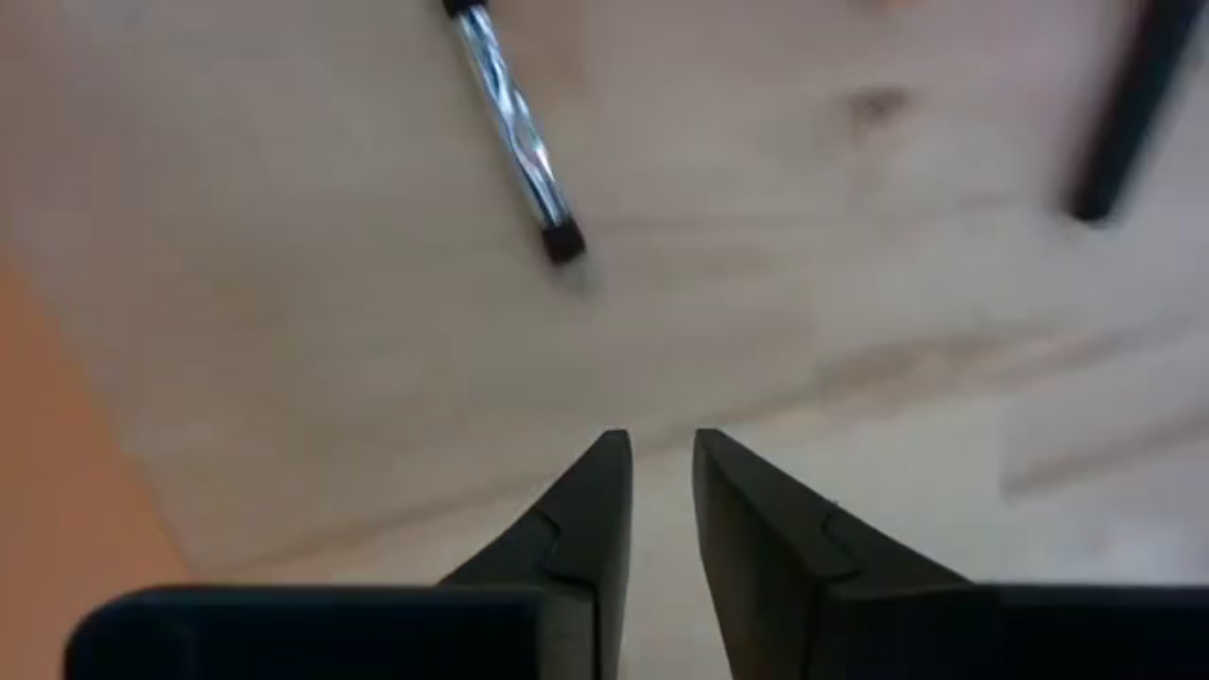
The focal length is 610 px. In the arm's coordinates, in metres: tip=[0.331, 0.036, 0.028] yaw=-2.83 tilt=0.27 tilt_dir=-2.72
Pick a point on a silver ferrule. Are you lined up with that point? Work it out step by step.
Silver ferrule: pixel (510, 106)
Going straight down, the gripper lands at: (606, 372)
Gap right in the picture ≈ -0.021 m
Gap up in the picture ≈ 0.060 m
Picture right, in the arm's axes = (cos(yaw), sin(yaw)) = (cos(-2.83), sin(-2.83)) = (-0.952, -0.307)
Picture up, in the arm's axes = (-sin(yaw), cos(yaw)) = (0.307, -0.952)
Move = gap right × picture right + gap up × picture up = -0.021 × (-0.952, -0.307) + 0.060 × (0.307, -0.952) = (0.038, -0.051) m
Target = tip + move = (0.331, 0.036) + (0.038, -0.051) = (0.369, -0.015) m
Length of the move = √(0.038² + (-0.051)²) = 0.064 m
Lined up (within 0.02 m)? 0.064 ≥ 0.02, so no
